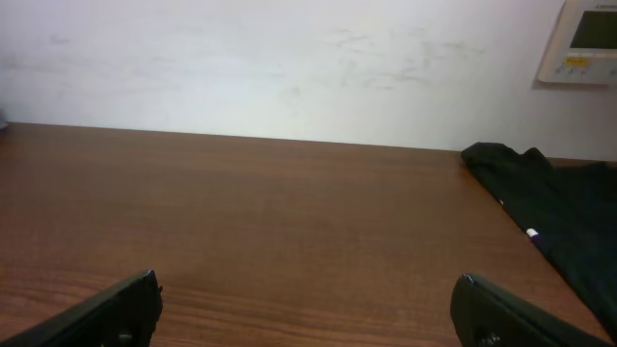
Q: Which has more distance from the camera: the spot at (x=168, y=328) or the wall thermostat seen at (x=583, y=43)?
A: The wall thermostat seen at (x=583, y=43)
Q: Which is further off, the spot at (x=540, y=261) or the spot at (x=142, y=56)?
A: The spot at (x=142, y=56)
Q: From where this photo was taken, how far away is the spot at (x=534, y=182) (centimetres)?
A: 45.9 cm
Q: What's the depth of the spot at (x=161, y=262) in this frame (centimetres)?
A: 33.0 cm
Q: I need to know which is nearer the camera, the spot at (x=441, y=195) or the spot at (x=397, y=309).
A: The spot at (x=397, y=309)
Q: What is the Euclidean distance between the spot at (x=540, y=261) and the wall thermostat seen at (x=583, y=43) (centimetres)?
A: 39.2 cm
